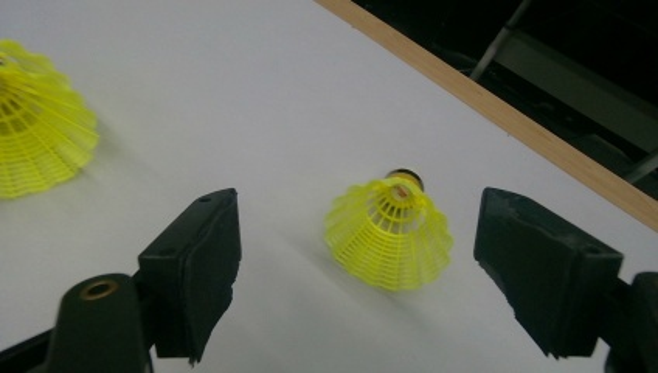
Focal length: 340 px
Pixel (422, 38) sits 1.678 metres from the camera.
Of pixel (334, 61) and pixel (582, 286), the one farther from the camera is pixel (334, 61).
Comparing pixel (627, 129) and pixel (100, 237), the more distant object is pixel (627, 129).
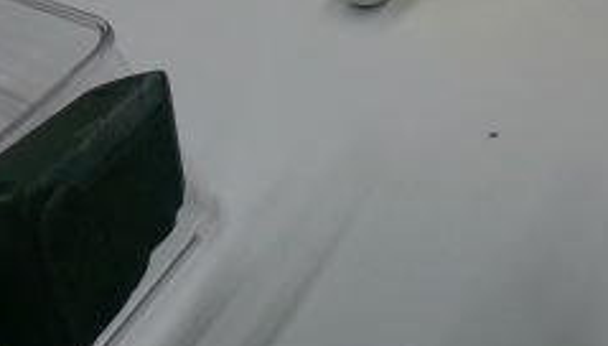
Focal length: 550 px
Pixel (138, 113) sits 0.085 metres from the camera.
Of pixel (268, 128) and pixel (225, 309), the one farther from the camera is pixel (268, 128).
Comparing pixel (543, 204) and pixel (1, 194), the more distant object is pixel (543, 204).
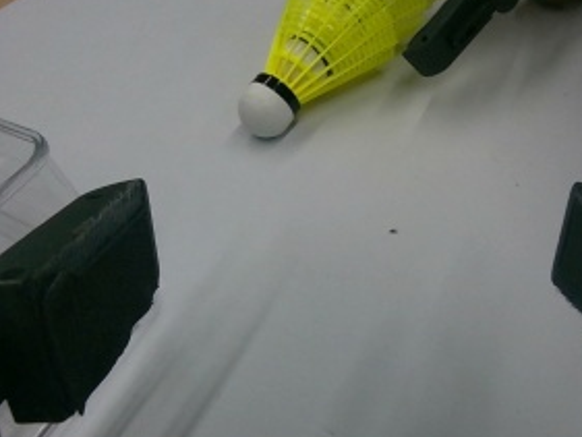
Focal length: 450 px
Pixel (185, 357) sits 0.160 metres from the camera.
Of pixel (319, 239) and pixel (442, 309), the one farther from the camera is pixel (319, 239).
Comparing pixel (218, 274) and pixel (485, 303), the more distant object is pixel (218, 274).
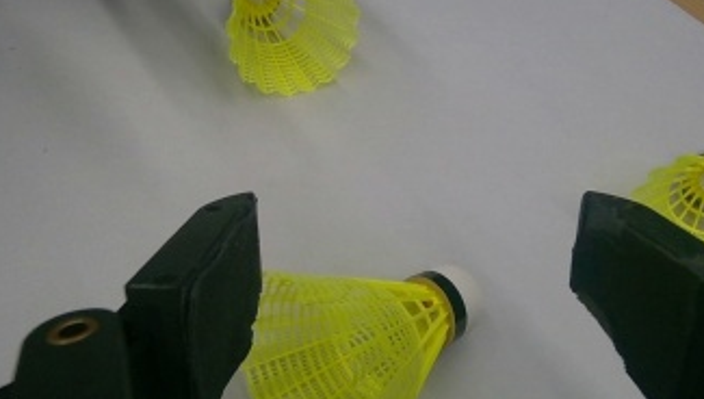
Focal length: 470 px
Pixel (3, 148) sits 0.196 metres from the camera.
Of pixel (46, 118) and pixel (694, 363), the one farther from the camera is pixel (46, 118).
